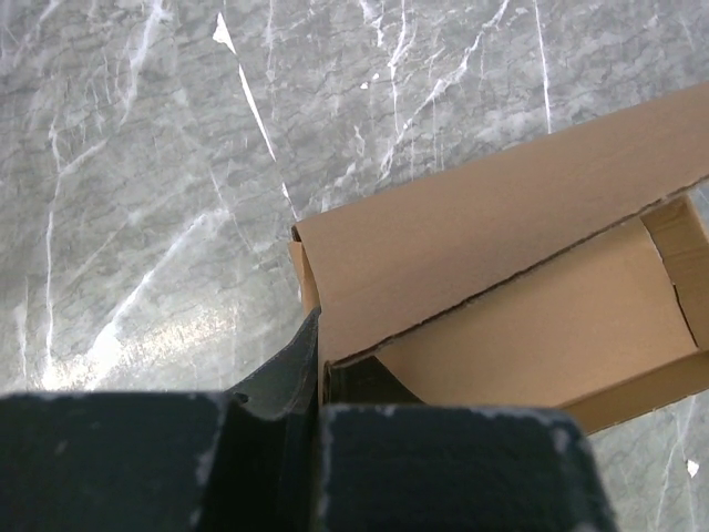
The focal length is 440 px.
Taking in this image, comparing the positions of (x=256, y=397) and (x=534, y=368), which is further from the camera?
(x=534, y=368)

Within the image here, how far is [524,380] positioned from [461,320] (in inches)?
1.90

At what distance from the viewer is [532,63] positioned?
293 mm

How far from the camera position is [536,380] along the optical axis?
0.245m

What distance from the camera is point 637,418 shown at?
25.9 centimetres

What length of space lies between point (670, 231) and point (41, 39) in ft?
1.244

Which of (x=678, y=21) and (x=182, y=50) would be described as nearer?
(x=182, y=50)

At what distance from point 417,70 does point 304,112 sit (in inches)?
3.16

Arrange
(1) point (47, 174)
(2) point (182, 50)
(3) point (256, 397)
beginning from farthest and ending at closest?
(2) point (182, 50) → (1) point (47, 174) → (3) point (256, 397)

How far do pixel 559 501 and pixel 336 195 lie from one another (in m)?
0.233

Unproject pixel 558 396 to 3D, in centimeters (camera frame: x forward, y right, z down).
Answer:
(24.4, 11.7, 7.2)

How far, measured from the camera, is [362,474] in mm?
30

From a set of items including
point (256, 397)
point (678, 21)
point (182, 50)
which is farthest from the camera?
point (678, 21)

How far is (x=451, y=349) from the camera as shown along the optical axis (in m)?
0.245

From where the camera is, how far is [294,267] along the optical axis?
0.237 m

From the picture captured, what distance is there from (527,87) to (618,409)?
0.208 metres

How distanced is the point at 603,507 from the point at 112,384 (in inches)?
9.28

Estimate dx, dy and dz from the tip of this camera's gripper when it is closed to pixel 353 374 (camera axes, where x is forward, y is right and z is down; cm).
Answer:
(-5.9, 0.6, 0.4)

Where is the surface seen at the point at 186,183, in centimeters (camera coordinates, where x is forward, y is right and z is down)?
(24.0, -9.2, -4.7)

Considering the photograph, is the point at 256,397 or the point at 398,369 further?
the point at 398,369

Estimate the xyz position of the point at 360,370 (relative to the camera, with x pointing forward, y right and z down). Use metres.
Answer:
(0.092, 0.002, 0.022)

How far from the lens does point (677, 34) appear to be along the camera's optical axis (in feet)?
1.046

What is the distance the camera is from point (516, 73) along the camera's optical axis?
0.948ft

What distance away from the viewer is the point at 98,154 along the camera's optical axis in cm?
23.5

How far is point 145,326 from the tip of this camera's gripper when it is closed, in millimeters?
126

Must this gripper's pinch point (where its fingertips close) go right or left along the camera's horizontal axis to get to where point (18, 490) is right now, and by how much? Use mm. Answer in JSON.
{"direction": "left", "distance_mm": 17}

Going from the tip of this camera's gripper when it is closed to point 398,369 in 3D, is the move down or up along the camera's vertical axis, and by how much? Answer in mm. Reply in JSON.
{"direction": "down", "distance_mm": 38}
